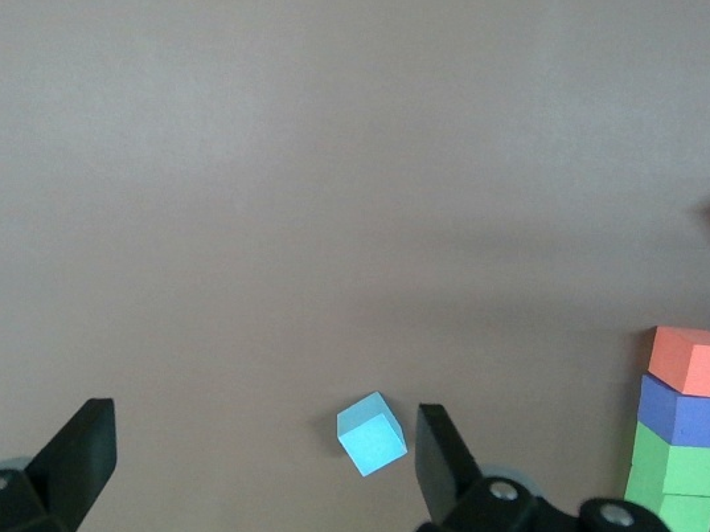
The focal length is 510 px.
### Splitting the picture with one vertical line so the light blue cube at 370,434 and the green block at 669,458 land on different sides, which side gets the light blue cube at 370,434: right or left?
Left

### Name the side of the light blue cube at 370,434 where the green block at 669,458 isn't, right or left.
Left

